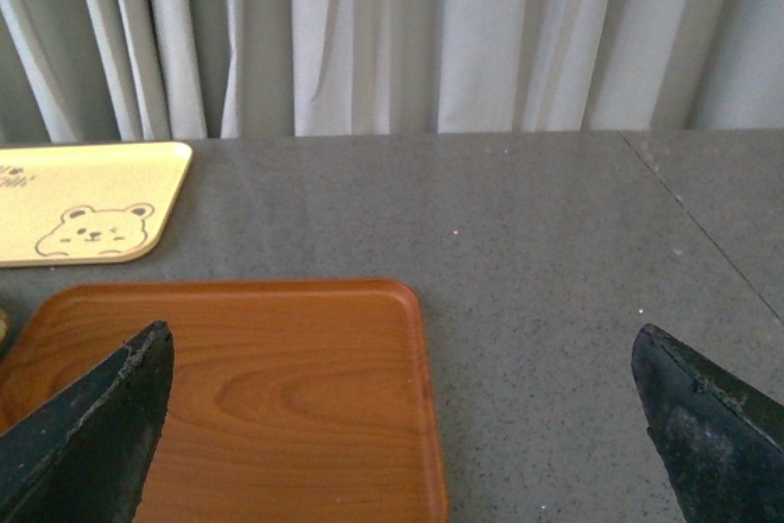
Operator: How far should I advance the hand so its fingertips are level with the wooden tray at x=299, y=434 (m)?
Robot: about 0.159 m
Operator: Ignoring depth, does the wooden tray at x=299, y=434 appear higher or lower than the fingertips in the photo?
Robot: lower
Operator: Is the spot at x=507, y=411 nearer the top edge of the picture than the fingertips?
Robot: no
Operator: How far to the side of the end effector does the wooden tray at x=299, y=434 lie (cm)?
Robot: left: 4.6 cm
